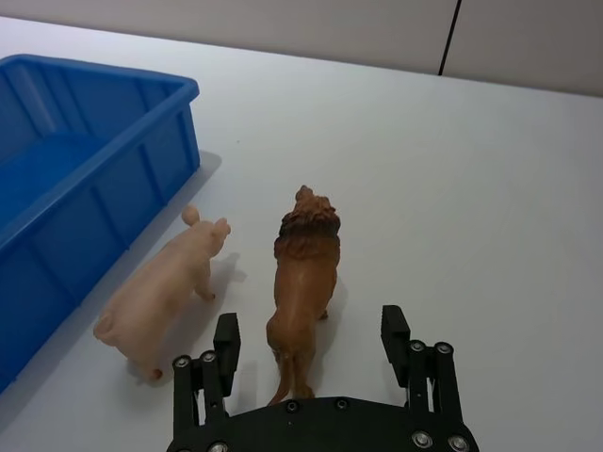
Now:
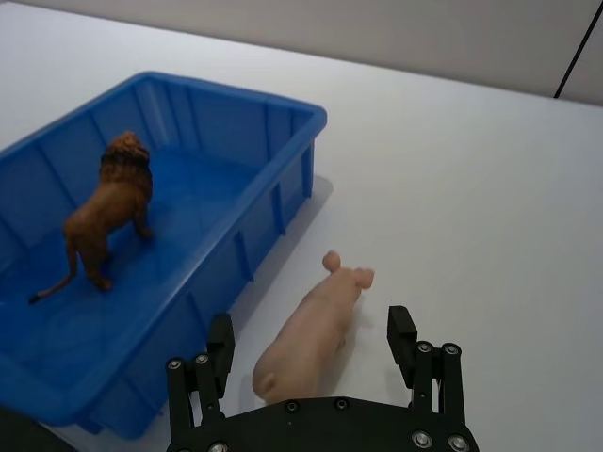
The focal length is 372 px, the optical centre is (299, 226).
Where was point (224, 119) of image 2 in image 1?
[105, 99]
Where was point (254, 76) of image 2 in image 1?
[156, 67]
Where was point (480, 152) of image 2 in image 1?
[365, 122]
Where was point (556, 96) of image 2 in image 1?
[440, 73]
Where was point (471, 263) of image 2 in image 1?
[345, 217]
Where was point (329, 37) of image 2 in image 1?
[230, 27]
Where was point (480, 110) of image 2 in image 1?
[370, 87]
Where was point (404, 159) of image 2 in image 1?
[294, 133]
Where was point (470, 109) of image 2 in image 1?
[361, 87]
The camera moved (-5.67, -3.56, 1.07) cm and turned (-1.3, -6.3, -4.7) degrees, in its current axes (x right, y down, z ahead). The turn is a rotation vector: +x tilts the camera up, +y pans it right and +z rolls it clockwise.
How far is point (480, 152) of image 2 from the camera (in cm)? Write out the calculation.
Same point in image 1: (365, 122)
Lens distortion: small
With the camera's turn undone = (365, 122) rotated by (1.3, 6.3, 4.7) degrees = (418, 118)
Shift in x = 418 - 480 = -62 px
Pixels from centre = 418 - 299 = 119 px
Depth = (focal length * move right - pixels from centre * move ahead) / shift = (372 * (-5.67) - 119 * 1.07) / (-62) = (-2109.24 - 127.33) / (-62) = -2236.57 / (-62) = 36.1 cm
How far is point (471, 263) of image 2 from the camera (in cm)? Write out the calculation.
Same point in image 1: (345, 217)
Lens distortion: small
With the camera's turn undone = (345, 217) rotated by (1.3, 6.3, 4.7) degrees = (388, 214)
Shift in x = 388 - 471 = -83 px
Pixels from centre = 388 - 299 = 89 px
Depth = (focal length * move right - pixels from centre * move ahead) / shift = (372 * (-5.67) - 89 * 1.07) / (-83) = (-2109.24 - 95.23) / (-83) = -2204.47 / (-83) = 26.6 cm
